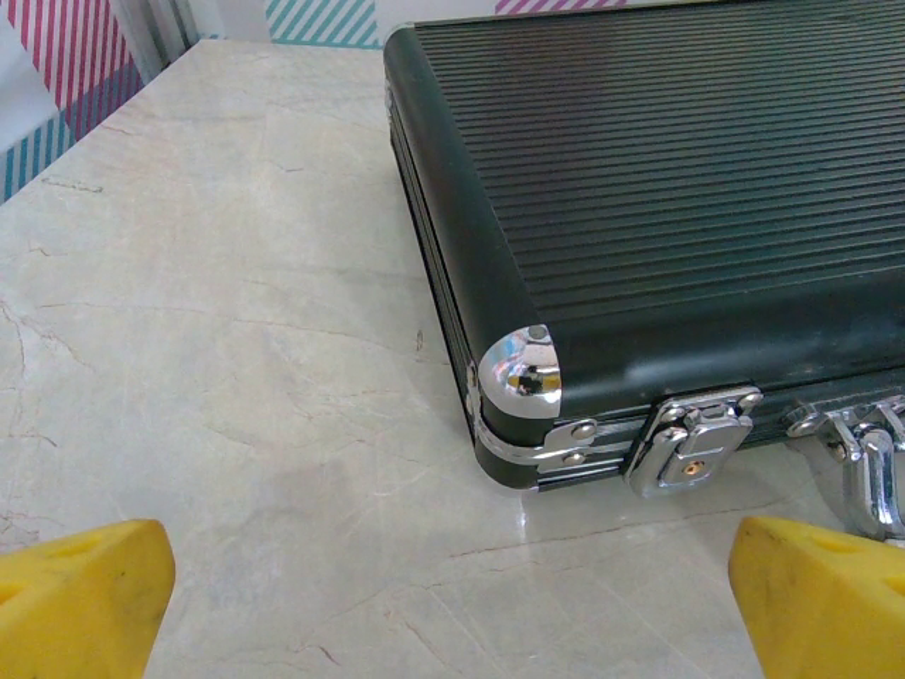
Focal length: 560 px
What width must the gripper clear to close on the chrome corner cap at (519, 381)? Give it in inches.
0.8
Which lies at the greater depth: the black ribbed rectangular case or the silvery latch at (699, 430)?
black ribbed rectangular case
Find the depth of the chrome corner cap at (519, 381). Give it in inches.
4.8
